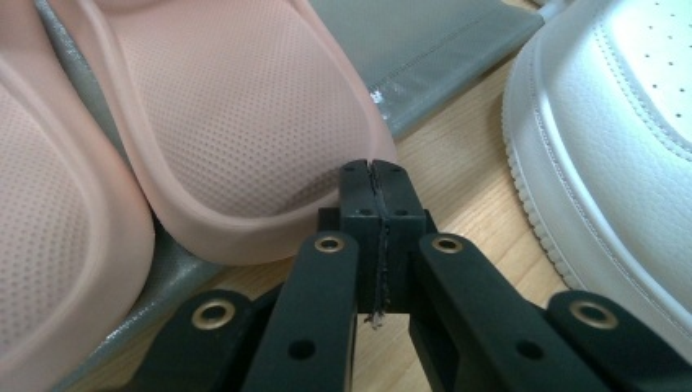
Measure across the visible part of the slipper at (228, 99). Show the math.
Actual size ~ 8.9 cm
Edges: (125, 151), (337, 45)
Size in pixels = sqrt((337 - 125)**2 + (151 - 45)**2) = 237 px
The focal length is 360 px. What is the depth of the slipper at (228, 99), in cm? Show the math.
Depth = focal length * actual size / size in pixels = 360 * 8.9 / 237 = 13.5 cm
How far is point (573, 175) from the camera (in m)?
0.126
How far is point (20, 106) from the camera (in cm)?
12.1
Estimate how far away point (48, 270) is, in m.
0.096
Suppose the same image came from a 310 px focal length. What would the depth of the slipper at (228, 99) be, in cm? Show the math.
Depth = focal length * actual size / size in pixels = 310 * 8.9 / 237 = 11.6 cm
